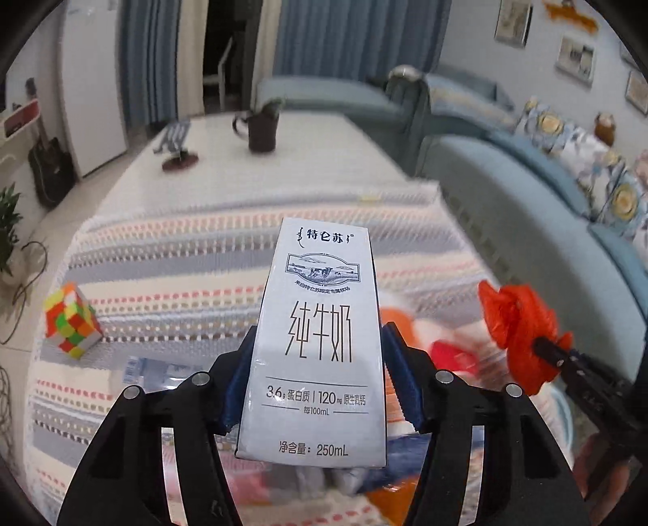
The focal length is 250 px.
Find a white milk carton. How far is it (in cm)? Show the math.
Position in the image: (320, 336)
Opposite edges: (253, 336), (382, 354)
Span in the image = √((382 - 253)² + (354 - 336)²) = 130 px
True span ≈ 5.4 cm
Depth = focal length · true span / span in the image = 250 · 5.4 / 130 = 10.4 cm
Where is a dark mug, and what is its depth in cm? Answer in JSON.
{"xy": [261, 130], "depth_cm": 49.0}
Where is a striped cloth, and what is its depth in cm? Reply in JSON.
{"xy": [170, 259], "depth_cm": 28.5}
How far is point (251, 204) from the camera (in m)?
0.380
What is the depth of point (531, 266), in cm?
57.4
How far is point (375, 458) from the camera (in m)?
0.070
